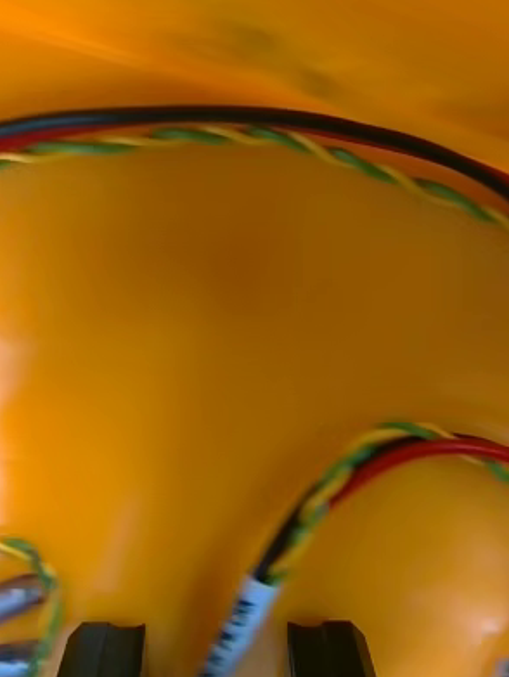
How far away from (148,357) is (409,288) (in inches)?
1.40

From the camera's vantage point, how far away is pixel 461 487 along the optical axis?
9.9 centimetres

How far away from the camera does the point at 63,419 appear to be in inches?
3.66

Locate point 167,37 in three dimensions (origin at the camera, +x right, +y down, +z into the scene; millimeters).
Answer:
(-10, -36, 79)

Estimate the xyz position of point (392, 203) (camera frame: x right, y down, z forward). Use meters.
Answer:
(0.017, -0.017, 0.087)

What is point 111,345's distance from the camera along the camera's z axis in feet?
0.297

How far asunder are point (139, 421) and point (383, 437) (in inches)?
1.32

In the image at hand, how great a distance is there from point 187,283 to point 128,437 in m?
0.023

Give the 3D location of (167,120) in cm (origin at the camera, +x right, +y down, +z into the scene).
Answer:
(-1.1, -2.6, 8.1)

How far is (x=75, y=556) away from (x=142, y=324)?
3.6 centimetres

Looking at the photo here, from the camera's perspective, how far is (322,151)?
0.275 feet

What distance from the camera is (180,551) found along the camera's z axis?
3.91 inches

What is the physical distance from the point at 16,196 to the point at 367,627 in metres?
0.079

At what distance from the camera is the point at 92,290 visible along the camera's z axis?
0.289 ft

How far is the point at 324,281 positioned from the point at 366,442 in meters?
0.023

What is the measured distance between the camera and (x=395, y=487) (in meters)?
0.098

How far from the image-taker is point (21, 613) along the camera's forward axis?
0.099 metres

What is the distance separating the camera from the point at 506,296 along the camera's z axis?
0.299 feet
